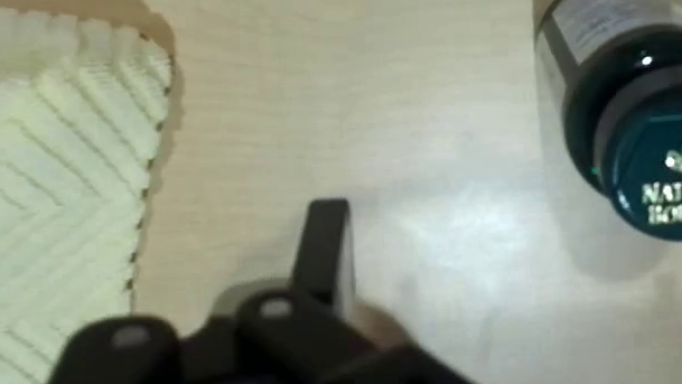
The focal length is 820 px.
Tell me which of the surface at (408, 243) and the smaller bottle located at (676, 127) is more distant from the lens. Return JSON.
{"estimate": "surface at (408, 243)"}
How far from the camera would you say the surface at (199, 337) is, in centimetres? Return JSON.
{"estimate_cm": 12.0}
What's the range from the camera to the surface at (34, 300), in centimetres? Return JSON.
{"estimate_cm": 31.8}
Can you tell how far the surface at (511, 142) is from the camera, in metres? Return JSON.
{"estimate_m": 0.298}
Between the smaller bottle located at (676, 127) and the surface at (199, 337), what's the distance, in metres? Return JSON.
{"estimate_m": 0.115}
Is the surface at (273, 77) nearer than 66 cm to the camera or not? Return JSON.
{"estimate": true}
